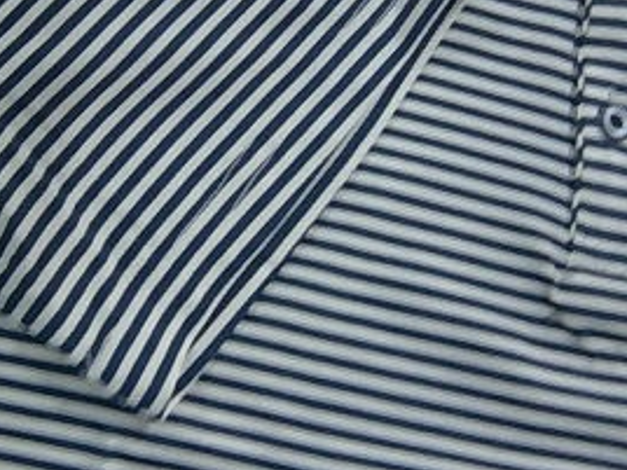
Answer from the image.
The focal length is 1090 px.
range to the spot at pixel (x=45, y=426)	28.1 cm
lens-to-spot at pixel (x=433, y=148) distance	32.4 cm
the spot at pixel (x=302, y=176) depth	30.8 cm
range to the spot at pixel (x=8, y=305)	27.8 cm
depth reading for the spot at pixel (x=361, y=80)	31.7 cm
